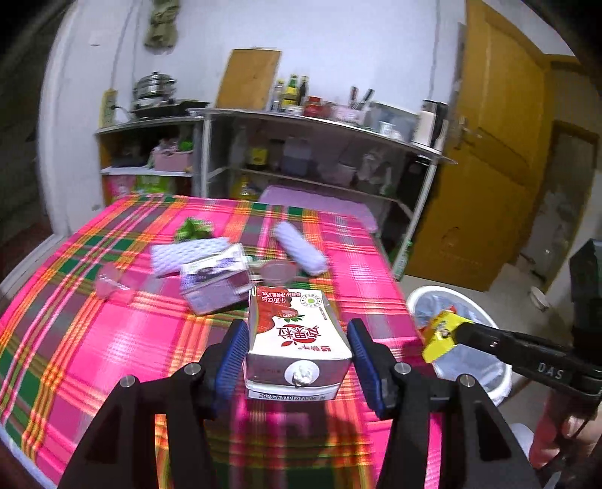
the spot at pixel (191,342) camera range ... 19.6 cm
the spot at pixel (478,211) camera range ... 101.4 cm
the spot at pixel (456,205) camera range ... 101.7 cm
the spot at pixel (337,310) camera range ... 26.6 cm
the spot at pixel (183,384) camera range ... 6.4 cm
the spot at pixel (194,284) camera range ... 20.8 cm
